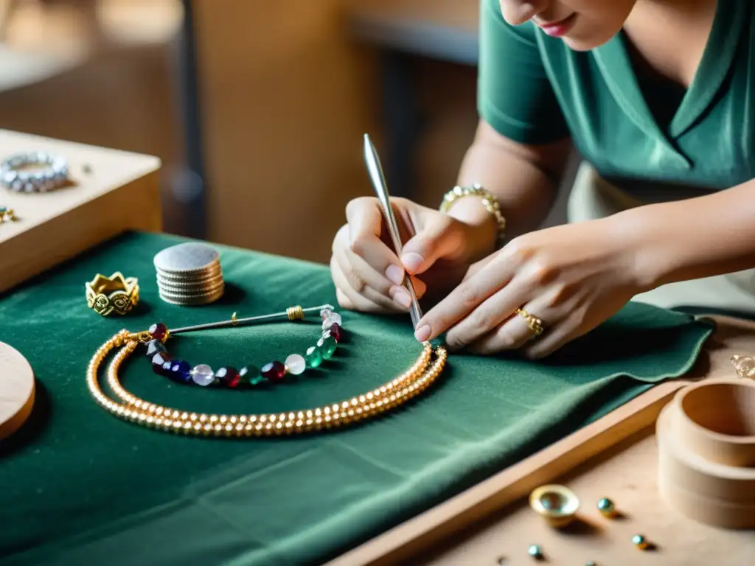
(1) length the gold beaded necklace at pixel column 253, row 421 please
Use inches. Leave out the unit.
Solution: 6.9
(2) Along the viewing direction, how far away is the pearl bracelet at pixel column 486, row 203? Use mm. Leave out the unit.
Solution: 1001
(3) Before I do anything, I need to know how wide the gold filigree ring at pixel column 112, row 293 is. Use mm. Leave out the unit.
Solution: 22
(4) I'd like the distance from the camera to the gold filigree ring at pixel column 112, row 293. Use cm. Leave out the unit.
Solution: 90.9
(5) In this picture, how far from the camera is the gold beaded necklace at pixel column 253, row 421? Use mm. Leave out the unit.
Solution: 781
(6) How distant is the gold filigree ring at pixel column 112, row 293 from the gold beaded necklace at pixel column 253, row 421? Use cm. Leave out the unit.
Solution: 17.2
